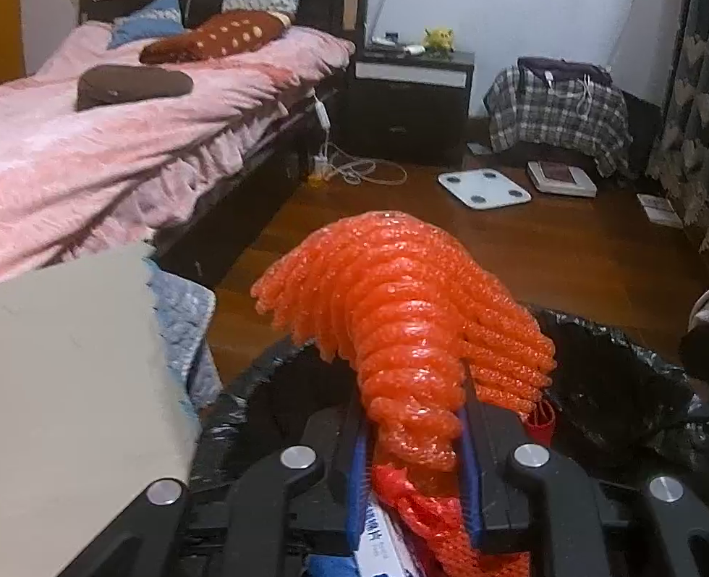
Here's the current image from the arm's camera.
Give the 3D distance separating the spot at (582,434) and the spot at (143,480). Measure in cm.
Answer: 33.2 cm.
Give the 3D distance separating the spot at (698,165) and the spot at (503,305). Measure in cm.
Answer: 174.8 cm.
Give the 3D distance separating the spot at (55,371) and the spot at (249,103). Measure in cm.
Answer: 101.9 cm.
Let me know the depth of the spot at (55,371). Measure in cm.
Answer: 29.5 cm.
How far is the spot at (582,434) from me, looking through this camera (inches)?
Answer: 12.7 in.
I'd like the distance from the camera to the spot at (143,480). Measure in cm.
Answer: 23.3 cm.
